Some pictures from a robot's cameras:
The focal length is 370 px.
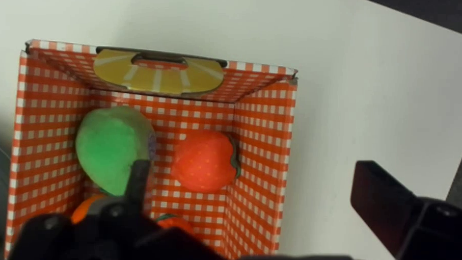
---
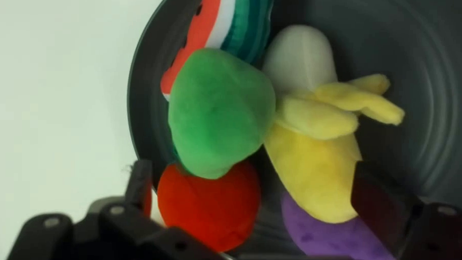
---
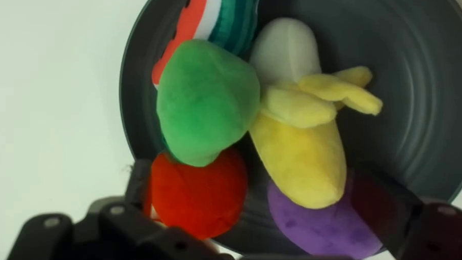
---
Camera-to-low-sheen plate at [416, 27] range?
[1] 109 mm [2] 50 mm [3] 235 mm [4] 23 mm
[3]
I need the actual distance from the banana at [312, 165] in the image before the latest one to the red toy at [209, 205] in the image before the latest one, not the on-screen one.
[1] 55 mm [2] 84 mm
[2]
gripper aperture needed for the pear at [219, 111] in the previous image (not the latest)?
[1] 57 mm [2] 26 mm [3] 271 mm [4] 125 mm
[1]
